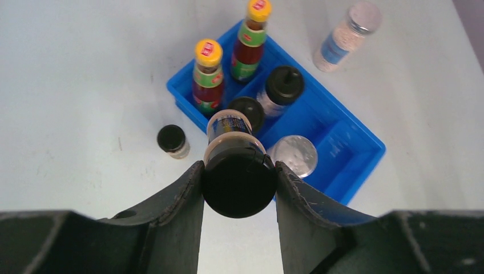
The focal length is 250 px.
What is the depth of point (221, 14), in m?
0.534
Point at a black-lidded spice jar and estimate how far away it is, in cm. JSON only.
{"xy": [283, 91], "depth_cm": 38.8}
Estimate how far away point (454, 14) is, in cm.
63.5
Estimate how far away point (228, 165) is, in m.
0.124
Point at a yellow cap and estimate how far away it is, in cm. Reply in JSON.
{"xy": [257, 14], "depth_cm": 32.0}
